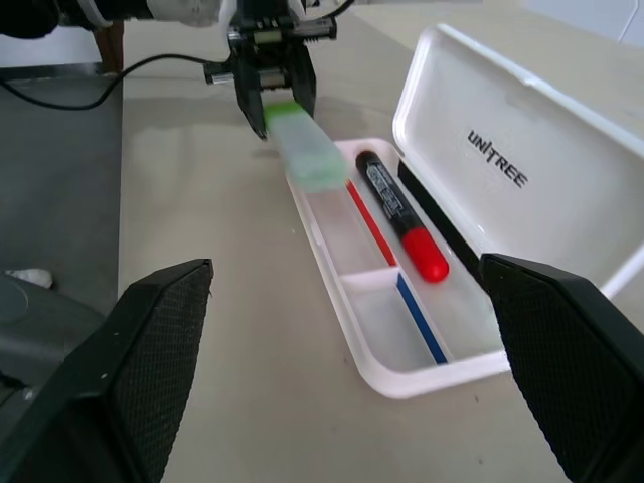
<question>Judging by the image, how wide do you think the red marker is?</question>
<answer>Somewhere near 17 mm.</answer>
